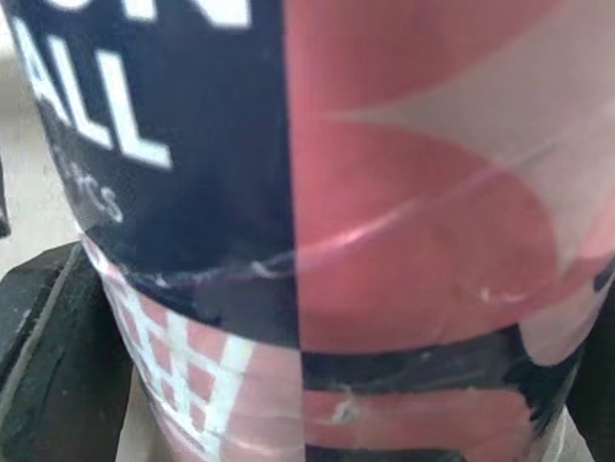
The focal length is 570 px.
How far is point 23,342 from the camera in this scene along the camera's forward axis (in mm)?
61

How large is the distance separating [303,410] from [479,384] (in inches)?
0.69

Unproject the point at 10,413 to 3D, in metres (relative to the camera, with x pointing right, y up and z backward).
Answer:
(-0.029, -0.018, -0.055)

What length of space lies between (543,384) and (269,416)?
29 mm

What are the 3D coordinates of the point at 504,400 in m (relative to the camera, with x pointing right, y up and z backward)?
(0.020, -0.017, -0.059)

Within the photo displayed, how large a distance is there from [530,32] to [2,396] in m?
0.057

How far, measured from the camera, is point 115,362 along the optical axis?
77mm

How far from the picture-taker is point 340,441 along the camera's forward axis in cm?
5.8

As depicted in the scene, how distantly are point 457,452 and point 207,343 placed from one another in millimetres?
29

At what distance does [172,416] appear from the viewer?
0.210ft

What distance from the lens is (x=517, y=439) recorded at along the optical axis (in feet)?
0.210

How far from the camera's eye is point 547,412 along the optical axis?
0.065 metres

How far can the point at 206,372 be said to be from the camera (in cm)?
5.7

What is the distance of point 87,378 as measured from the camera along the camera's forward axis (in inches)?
2.64

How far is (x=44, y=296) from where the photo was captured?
0.066 m

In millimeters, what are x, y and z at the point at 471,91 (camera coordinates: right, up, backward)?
(11, 9, -38)
